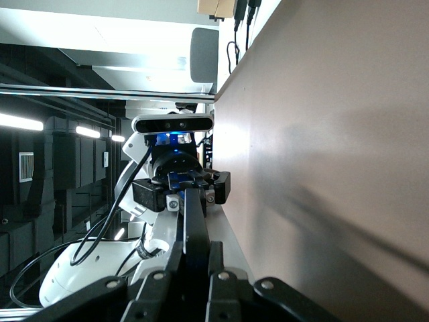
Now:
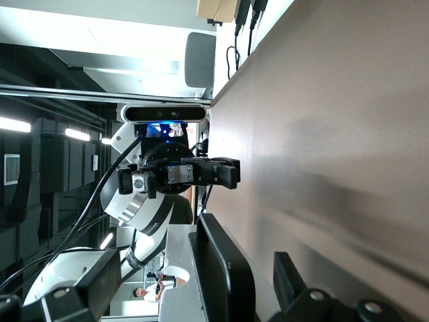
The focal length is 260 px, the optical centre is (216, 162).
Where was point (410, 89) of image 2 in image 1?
[372, 79]
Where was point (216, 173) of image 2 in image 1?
moved
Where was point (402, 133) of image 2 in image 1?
[367, 119]
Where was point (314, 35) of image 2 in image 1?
[300, 30]
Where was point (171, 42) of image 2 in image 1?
[177, 38]
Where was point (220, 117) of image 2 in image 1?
[223, 111]
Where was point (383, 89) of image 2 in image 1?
[352, 80]
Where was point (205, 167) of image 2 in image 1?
moved
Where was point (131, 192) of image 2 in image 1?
moved
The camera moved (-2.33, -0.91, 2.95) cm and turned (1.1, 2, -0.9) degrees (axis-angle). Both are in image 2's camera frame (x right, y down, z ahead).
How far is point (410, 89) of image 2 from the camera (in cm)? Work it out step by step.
In image 1: (372, 79)
Lens distortion: small
Corrected for the turn = (372, 79) rotated by (-1.1, -2, 0.9) degrees = (360, 88)
Disparity in x = 360 - 410 = -50 px
Pixels from centre = 360 - 216 = 144 px
Depth = (focal length * move right - pixels from centre * move ahead) / disparity = (260 * (-2.33) - 144 * 2.95) / (-50) = (-605.8 - 424.8) / (-50) = -1030.6 / (-50) = 20.6 cm
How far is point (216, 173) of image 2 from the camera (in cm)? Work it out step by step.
In image 1: it moved, so can't triangulate
Depth: about 31.2 cm
